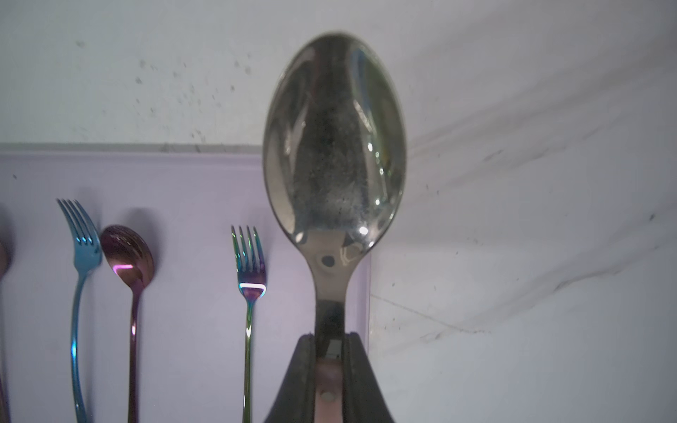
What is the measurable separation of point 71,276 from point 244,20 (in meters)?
0.24

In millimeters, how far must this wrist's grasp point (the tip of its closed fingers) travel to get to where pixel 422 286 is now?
119

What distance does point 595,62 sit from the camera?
184mm

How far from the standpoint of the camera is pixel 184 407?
19.5 centimetres

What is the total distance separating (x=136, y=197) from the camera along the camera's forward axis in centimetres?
19.4

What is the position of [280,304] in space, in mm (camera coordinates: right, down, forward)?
(-41, 69, 190)

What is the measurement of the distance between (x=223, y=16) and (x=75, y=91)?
13.9 cm

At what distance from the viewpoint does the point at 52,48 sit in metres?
0.20

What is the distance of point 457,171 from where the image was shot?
0.616 ft

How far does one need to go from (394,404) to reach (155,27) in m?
0.35

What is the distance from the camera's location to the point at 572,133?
18.5cm

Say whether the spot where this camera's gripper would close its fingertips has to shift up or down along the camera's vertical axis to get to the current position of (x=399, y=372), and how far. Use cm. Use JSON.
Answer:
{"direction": "down", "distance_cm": 7.0}

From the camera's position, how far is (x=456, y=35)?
0.617 feet

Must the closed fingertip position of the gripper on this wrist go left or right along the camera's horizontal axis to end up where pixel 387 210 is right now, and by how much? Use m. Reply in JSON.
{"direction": "right", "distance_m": 0.019}

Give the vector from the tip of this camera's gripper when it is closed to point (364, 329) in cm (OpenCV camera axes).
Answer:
(2.5, 3.8, 9.5)

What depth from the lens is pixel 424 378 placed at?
19.0cm

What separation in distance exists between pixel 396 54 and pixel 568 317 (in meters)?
0.24

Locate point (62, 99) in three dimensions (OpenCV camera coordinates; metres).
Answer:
(-0.228, -0.089, 0.200)

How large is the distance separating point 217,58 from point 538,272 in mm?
304

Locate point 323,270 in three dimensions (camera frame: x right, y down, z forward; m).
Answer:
(-0.003, 0.020, 0.086)

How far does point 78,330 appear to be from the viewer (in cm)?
19.8

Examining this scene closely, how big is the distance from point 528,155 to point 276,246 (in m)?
0.21
